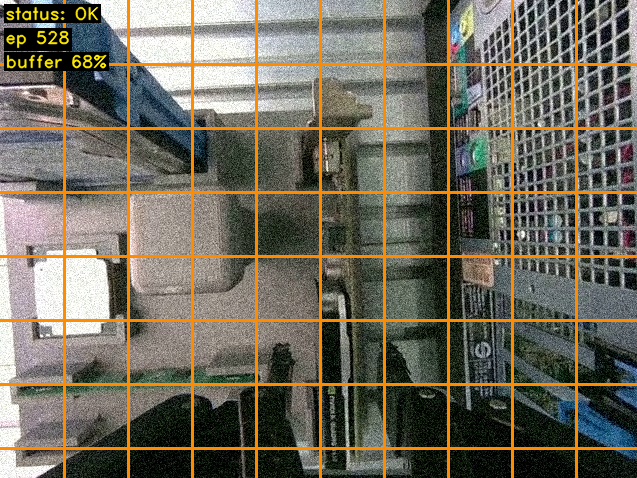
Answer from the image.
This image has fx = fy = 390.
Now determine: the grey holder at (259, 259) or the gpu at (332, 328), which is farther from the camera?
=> Of the grey holder at (259, 259) and the gpu at (332, 328), the camera is farther from the grey holder.
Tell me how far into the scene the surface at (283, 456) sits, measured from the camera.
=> The camera sees the surface at (283, 456) at a depth of 3.0 inches.
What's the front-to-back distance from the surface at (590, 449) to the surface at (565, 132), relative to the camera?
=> The camera's distance to the surface at (565, 132) is greater than its distance to the surface at (590, 449) by 2.3 inches.
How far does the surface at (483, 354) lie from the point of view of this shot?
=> From where the picture was taken, the surface at (483, 354) is about 9.4 inches away.
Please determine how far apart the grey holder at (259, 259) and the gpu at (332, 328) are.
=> The distance from the grey holder at (259, 259) to the gpu at (332, 328) is 3.5 inches.
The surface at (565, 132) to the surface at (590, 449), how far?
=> From the surface at (565, 132) to the surface at (590, 449) it is 4.1 inches.
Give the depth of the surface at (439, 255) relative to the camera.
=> The surface at (439, 255) has a depth from the camera of 9.4 inches.
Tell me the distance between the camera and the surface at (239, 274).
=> Looking through the camera, the surface at (239, 274) is about 4.4 inches away.
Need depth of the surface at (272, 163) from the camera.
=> The camera depth at the surface at (272, 163) is 9.6 inches.
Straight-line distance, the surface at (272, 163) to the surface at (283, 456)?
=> The direct distance between the surface at (272, 163) and the surface at (283, 456) works out to 7.5 inches.
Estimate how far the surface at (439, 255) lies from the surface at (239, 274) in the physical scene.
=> The distance from the surface at (239, 274) to the surface at (439, 255) is 6.2 inches.
